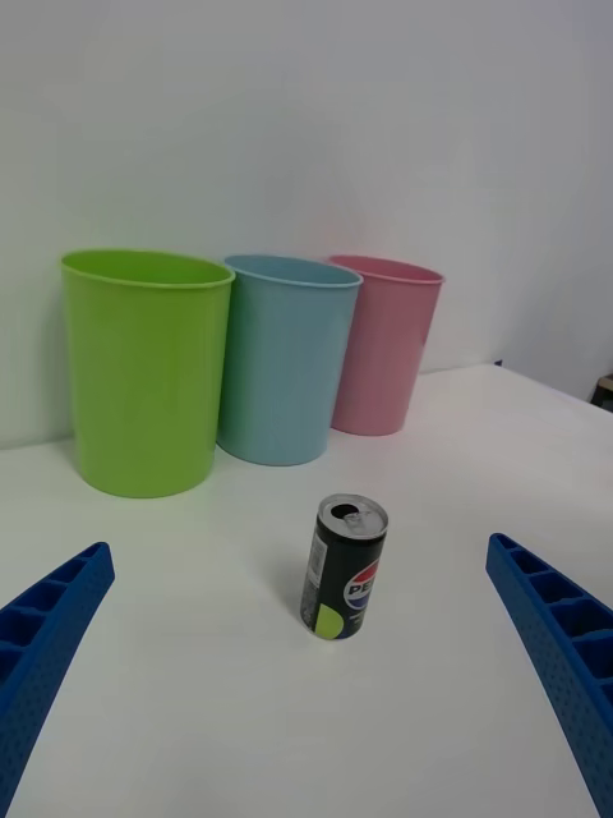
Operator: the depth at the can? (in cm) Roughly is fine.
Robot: 36 cm
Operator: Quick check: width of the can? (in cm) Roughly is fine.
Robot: 5 cm
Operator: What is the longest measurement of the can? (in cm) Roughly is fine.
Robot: 11 cm
